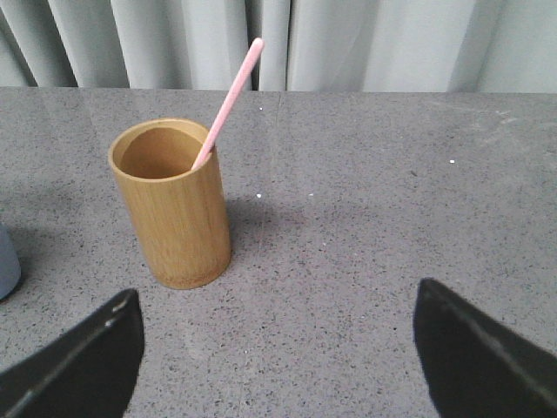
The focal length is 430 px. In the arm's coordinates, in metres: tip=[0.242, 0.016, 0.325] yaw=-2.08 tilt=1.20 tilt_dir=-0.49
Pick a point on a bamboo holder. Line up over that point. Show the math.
Bamboo holder: pixel (175, 210)
Where the gripper would land: below the image
Gap right in the image ~ -0.085 m
Gap up in the image ~ 0.162 m
Image right, in the arm's axes = (cos(yaw), sin(yaw)) = (cos(-2.08), sin(-2.08)) = (-0.487, -0.873)
Image up, in the arm's axes = (-sin(yaw), cos(yaw)) = (0.873, -0.487)
Move = gap right * image right + gap up * image up = -0.085 * (-0.487, -0.873) + 0.162 * (0.873, -0.487) = (0.183, -0.005) m
Goal = tip + move = (0.242, 0.016) + (0.183, -0.005) = (0.425, 0.011) m
Distance to move = sqrt(0.183**2 + (-0.005)**2) = 0.183 m
Already lined up (within 0.02 m)? 0.183 >= 0.02, so no
